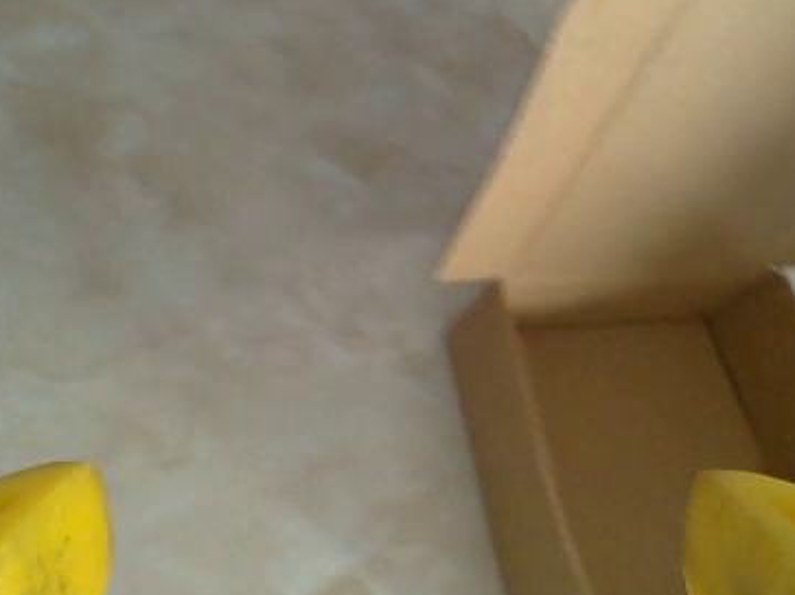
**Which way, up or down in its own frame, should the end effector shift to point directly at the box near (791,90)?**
down

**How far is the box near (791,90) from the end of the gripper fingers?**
243 mm

